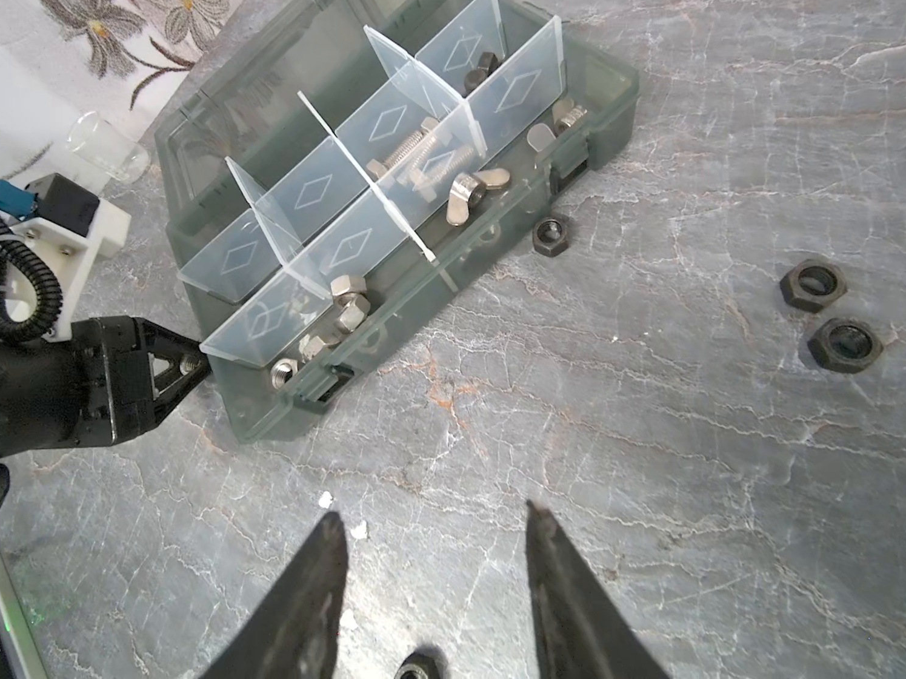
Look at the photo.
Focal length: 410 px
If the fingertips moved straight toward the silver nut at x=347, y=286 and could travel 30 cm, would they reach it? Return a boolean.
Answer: true
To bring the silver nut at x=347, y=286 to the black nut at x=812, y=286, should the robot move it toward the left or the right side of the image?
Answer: right
